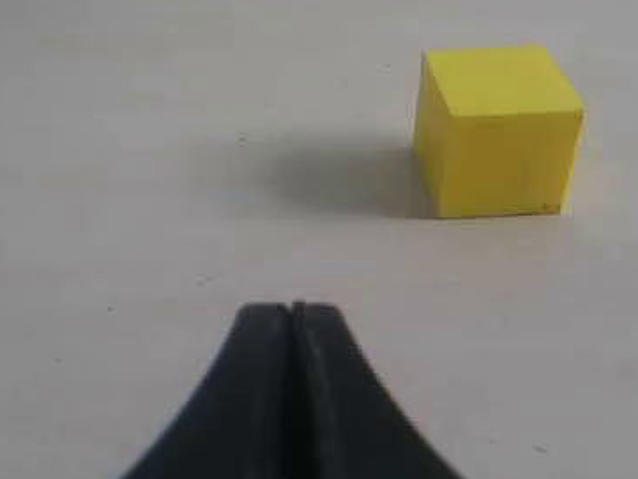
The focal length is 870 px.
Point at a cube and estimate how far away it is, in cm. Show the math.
Position in the image: (497, 128)
Edges: (496, 48), (503, 215)
Apparent size = sqrt((503 - 496)**2 + (215 - 48)**2) = 167 px
True size ~ 8.0 cm
Depth = focal length * true size / apparent size = 870 * 8.0 / 167 = 41.7 cm
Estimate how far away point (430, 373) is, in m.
0.334
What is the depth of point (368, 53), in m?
0.540
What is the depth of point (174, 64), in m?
0.532
